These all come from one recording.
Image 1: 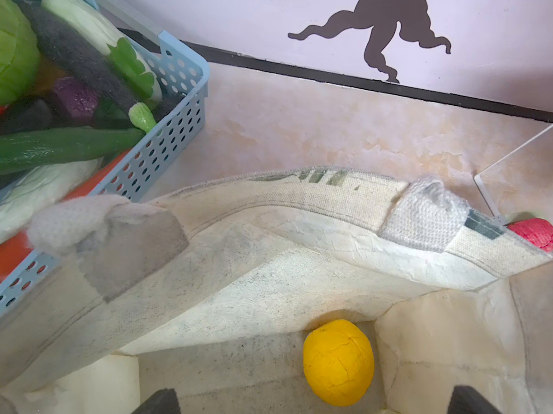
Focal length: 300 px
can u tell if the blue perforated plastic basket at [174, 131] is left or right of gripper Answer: Left.
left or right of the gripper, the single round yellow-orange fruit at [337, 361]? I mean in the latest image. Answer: right
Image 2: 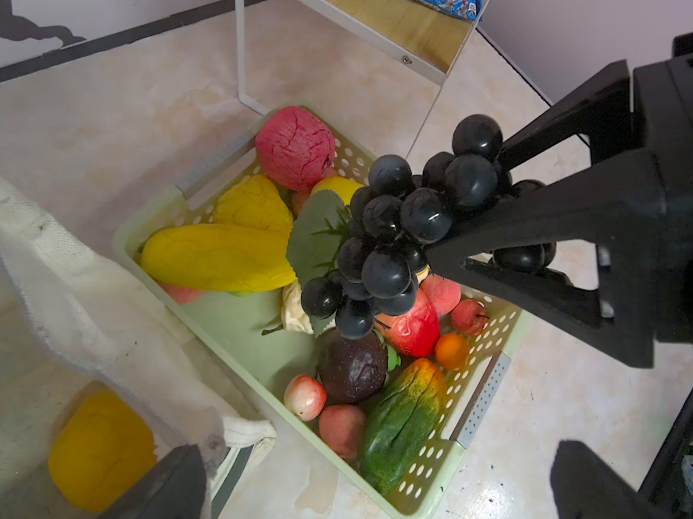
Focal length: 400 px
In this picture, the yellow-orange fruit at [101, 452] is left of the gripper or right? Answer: Looks like left.
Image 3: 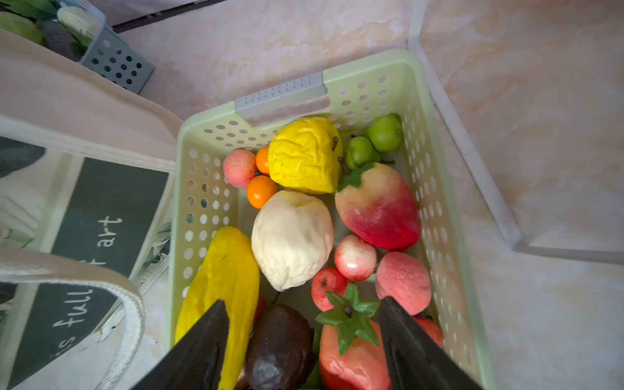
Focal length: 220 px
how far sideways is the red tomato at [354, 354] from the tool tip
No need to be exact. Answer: 37 millimetres to the right or so.
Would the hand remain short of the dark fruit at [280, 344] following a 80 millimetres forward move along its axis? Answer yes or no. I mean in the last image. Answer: no
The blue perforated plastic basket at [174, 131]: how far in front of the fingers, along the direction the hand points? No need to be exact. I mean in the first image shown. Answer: Around 275 millimetres forward.
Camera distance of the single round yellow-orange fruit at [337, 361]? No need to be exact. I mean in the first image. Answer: Roughly 279 millimetres.
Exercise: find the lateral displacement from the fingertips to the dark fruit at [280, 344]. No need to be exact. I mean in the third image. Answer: Maybe 15 millimetres to the left.
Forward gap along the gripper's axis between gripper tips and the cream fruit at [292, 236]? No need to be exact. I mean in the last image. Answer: Around 72 millimetres to go.
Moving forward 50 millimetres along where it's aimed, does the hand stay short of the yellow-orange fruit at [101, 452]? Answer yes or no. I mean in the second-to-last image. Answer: yes
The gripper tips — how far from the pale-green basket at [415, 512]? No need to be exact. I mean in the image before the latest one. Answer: The pale-green basket at [415, 512] is 214 millimetres away.
